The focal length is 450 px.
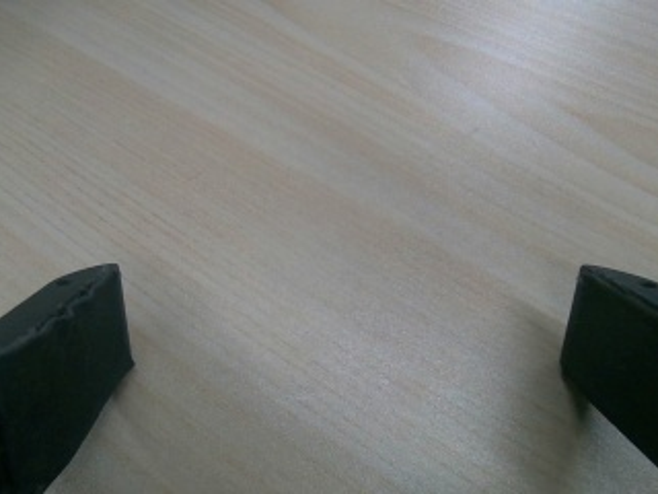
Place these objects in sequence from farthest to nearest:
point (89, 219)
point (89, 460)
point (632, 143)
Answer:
point (632, 143)
point (89, 219)
point (89, 460)

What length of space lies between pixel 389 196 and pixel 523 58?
0.070m

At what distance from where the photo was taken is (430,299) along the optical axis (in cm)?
10.9

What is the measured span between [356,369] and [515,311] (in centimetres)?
4.1

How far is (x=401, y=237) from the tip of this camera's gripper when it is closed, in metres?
0.019

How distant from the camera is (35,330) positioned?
5.9 centimetres

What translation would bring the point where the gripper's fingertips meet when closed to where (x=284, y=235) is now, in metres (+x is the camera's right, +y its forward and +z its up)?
(-0.013, 0.001, 0.009)

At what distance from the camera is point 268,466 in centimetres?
9.1

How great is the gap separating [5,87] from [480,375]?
0.157 metres

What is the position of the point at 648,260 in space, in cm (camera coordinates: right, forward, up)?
(8.0, 11.7, -0.3)

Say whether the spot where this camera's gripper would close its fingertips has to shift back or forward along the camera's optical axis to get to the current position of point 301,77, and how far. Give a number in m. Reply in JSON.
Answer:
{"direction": "forward", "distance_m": 0.025}

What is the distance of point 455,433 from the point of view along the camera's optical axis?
3.78 inches

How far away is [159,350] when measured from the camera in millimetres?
100

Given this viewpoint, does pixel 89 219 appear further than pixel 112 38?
No

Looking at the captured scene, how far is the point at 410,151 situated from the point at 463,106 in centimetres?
2.5

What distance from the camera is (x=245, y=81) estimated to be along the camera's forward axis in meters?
0.136

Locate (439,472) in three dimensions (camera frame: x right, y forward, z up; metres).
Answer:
(0.022, 0.093, -0.046)

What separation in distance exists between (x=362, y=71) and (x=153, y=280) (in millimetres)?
89

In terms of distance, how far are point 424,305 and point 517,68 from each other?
8.6cm

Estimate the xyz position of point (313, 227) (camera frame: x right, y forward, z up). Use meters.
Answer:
(-0.004, 0.115, 0.005)

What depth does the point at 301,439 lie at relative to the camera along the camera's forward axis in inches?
3.68

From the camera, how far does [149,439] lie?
9.2 cm

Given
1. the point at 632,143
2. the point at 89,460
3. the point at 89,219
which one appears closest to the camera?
the point at 89,460

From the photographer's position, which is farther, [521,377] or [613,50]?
[613,50]

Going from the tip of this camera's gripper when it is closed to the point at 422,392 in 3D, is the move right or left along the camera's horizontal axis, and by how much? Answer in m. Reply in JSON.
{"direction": "right", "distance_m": 0.019}

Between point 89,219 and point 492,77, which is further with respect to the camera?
point 492,77

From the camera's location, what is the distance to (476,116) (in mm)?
134
